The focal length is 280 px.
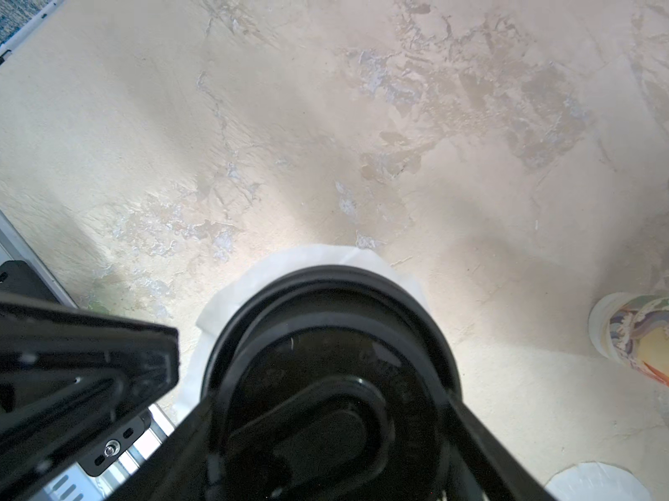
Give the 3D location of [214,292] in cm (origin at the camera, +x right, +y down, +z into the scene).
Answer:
(-11.8, 3.8, 27.5)

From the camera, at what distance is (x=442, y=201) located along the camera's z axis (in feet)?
0.91

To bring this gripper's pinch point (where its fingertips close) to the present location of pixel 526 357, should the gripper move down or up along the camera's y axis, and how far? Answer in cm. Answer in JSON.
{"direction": "down", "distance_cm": 4.6}

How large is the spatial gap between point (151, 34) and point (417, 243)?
0.33 meters

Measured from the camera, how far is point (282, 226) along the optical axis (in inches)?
10.88

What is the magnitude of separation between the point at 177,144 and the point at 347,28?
7.84 inches

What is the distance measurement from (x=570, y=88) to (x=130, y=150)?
0.44m

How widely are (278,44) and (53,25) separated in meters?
0.23

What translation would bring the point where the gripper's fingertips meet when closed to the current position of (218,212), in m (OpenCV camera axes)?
(-0.114, -0.085, 0.181)

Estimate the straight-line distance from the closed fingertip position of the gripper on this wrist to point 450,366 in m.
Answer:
0.05

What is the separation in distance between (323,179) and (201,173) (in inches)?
4.73

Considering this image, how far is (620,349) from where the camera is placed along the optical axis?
0.24 meters

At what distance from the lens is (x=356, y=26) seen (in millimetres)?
277

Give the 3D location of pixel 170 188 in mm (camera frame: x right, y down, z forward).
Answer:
(-162, -57, 276)

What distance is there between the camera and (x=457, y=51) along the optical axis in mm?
278

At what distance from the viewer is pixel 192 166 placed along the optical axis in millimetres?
276

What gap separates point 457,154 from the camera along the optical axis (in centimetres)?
27.7

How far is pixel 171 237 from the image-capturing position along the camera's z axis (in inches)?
10.85

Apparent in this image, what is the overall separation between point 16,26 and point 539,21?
20.92 inches

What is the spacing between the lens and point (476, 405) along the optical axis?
10.86 inches

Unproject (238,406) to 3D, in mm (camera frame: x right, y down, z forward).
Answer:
(-30, 46, 89)

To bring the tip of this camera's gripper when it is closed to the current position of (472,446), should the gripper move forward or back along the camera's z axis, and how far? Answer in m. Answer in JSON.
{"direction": "back", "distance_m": 0.023}
